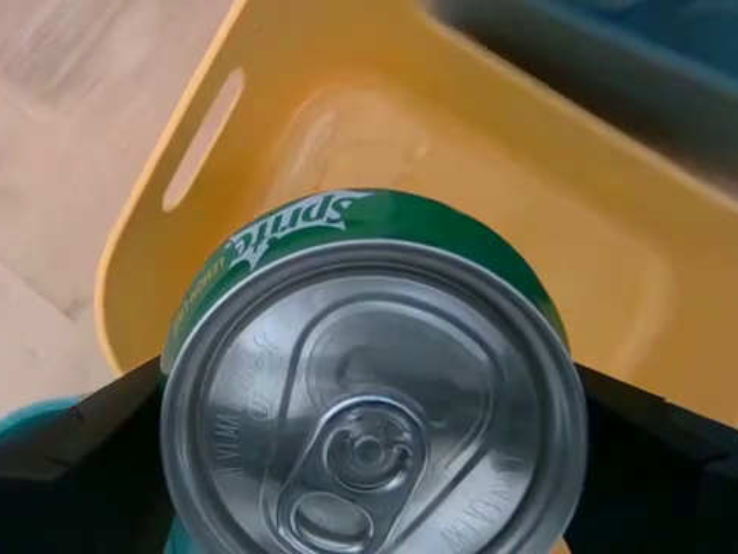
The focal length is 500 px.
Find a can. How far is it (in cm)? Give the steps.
Location: (372, 431)
Edge pixels: (165, 371), (574, 371)
Apparent size = 574 - 165 = 409 px
Real size ≈ 6.0 cm
Distance from the camera = focal length * real size / apparent size = 500 * 6.0 / 409 = 7.3 cm
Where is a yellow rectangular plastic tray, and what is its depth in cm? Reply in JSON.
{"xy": [383, 105], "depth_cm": 20.9}
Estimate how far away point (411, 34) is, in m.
0.173
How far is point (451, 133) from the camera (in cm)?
20.8
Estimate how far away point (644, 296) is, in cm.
21.1
